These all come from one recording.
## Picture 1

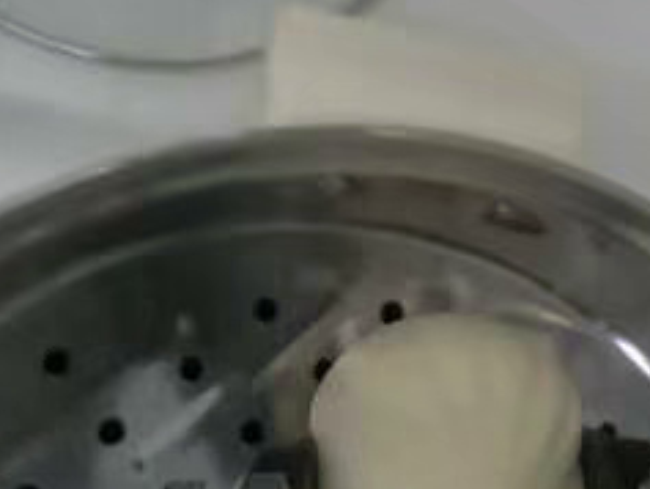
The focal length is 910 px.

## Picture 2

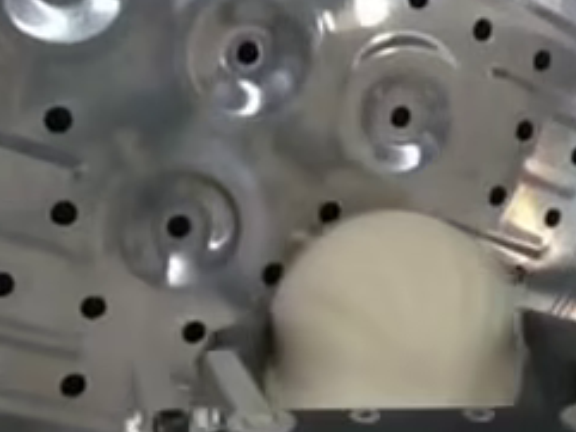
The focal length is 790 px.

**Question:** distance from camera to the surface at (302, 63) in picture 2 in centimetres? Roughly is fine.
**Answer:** 22 cm

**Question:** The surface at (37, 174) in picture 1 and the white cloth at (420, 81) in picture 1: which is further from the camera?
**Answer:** The surface at (37, 174) in picture 1

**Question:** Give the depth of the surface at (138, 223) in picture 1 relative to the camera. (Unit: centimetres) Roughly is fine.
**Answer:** 22 cm

